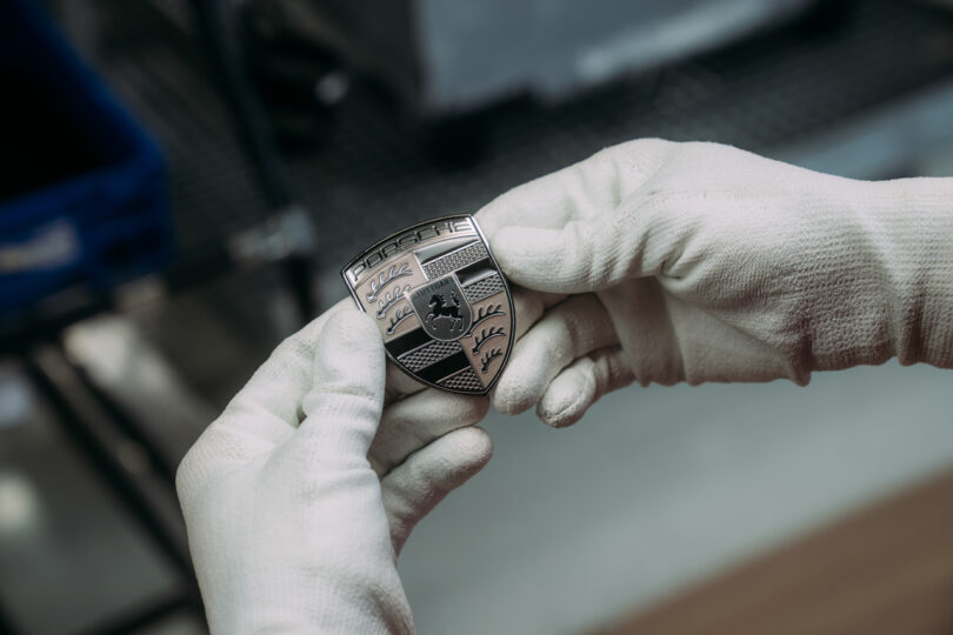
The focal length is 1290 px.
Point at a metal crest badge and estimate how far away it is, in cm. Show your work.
Location: (438, 302)
Edge pixels: (393, 234), (492, 385)
Apparent span = √((492 - 393)² + (385 - 234)²) = 181 px
True span ≈ 6.1 cm
Depth = focal length · true span / apparent span = 1290 · 6.1 / 181 = 43.5 cm
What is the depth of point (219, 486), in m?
0.419
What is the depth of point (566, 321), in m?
0.463
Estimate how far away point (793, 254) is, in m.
0.435
